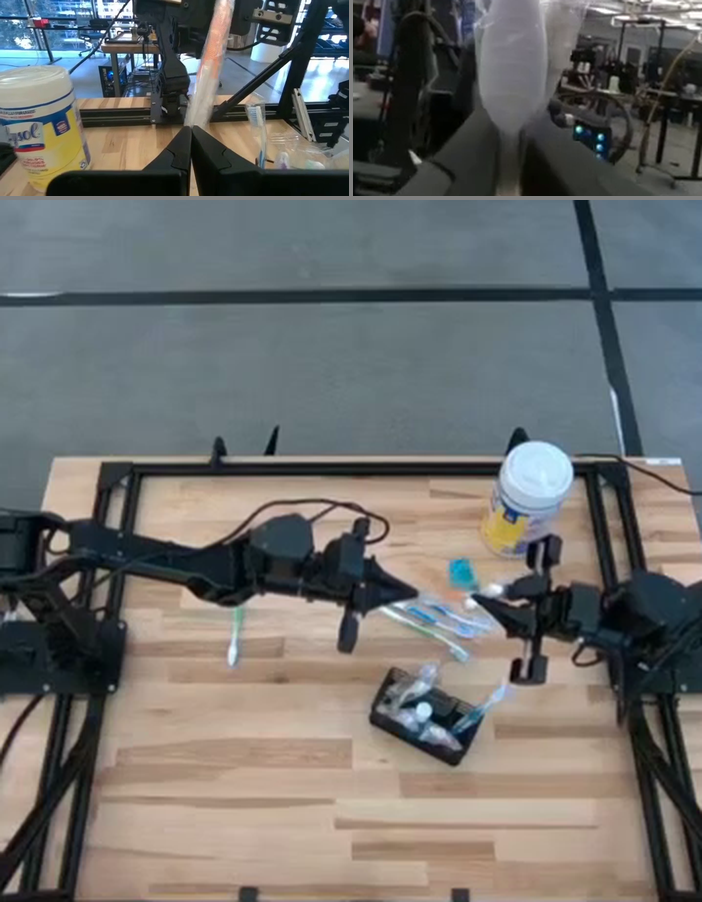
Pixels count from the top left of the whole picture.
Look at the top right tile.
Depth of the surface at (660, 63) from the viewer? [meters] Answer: 5.406m
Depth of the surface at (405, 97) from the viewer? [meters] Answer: 0.610m
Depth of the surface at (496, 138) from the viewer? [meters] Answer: 0.089m
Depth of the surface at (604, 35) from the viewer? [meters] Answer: 5.517m
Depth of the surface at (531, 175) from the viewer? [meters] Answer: 0.088m
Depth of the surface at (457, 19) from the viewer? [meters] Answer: 0.502m
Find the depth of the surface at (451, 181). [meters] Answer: 0.069m
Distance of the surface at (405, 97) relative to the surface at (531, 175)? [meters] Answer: 0.551m
